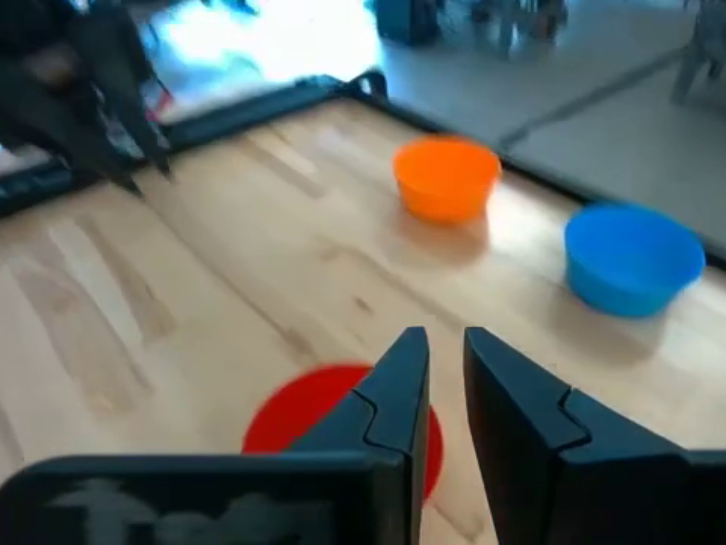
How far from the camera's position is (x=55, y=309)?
46.4 centimetres

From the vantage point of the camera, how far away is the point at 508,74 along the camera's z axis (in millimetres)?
3079

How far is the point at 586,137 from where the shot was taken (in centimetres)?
242.9

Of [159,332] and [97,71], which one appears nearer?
[97,71]

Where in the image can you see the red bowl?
(306, 424)

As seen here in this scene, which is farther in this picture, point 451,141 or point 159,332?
point 451,141

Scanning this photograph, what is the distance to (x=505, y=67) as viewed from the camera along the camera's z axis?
3171 millimetres

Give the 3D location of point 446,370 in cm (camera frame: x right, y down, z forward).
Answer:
(6.7, 7.7, 38.5)

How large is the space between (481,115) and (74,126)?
265.3 centimetres

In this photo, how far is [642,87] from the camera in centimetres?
286.1

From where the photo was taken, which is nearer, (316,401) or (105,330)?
(316,401)

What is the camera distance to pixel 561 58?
327.1 centimetres

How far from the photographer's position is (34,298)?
0.48 meters

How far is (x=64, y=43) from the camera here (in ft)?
0.82

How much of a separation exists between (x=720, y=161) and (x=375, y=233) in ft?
8.06

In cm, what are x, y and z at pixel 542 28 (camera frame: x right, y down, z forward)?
(129.4, -176.5, 342.6)

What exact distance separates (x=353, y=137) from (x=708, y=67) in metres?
3.20

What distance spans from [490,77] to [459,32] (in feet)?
2.53
